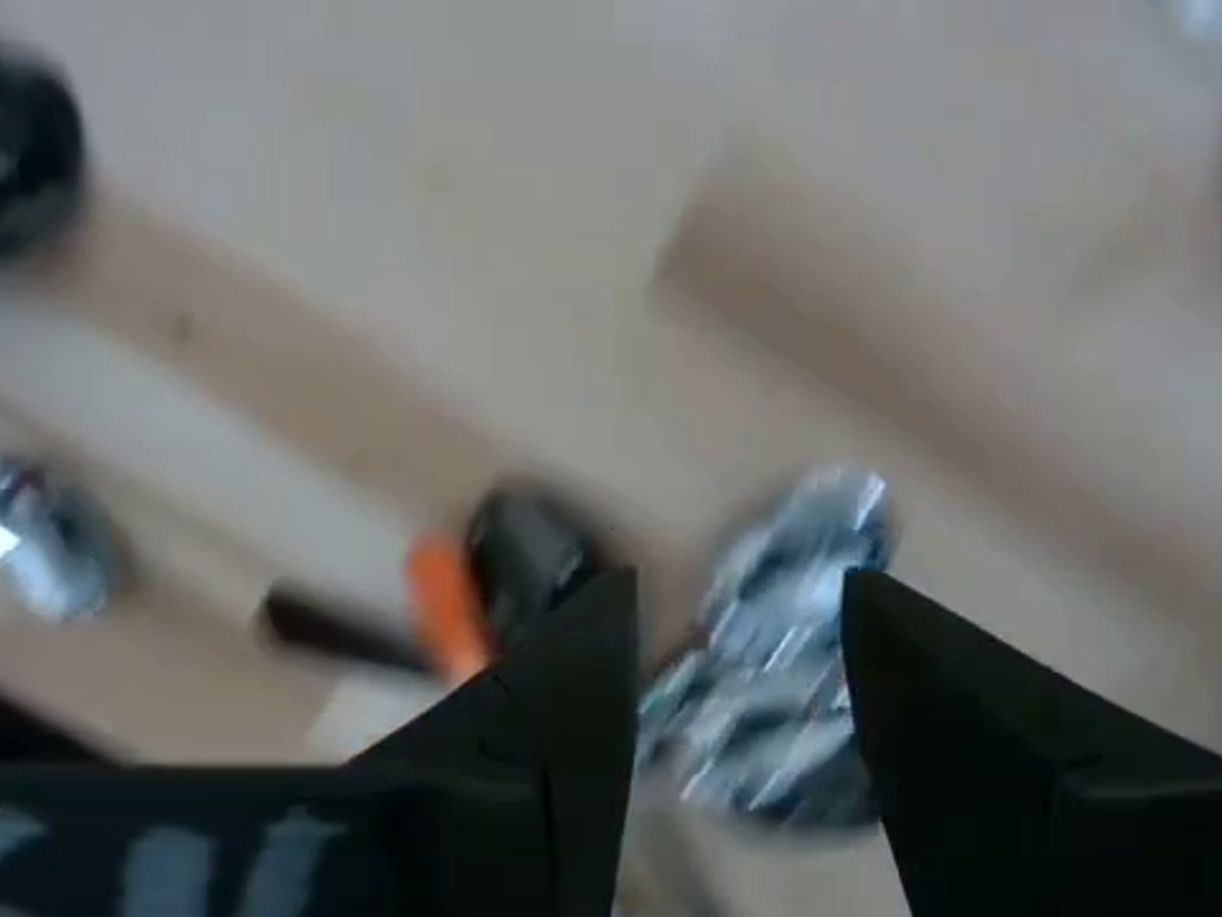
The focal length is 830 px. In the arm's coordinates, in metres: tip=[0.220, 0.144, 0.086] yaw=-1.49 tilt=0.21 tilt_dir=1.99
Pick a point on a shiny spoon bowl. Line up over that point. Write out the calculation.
Shiny spoon bowl: pixel (44, 543)
Going straight down, the gripper lands at: (787, 386)
Error right in the picture ≈ -0.199 m
Error up in the picture ≈ -0.052 m
Picture right, in the arm's axes = (cos(yaw), sin(yaw)) = (cos(-1.49), sin(-1.49)) = (0.081, -0.997)
Picture up, in the arm's axes = (-sin(yaw), cos(yaw)) = (0.997, 0.081)
Move = error right * picture right + error up * picture up = -0.199 * (0.081, -0.997) + (-0.052) * (0.997, 0.081) = (-0.068, 0.194) m
Goal = tip + move = (0.220, 0.144) + (-0.068, 0.194) = (0.152, 0.338) m
Length of the move = sqrt((-0.068)^2 + 0.194^2) = 0.206 m
Lined up before the move (within 0.02 m)? 0.206 >= 0.02, so no
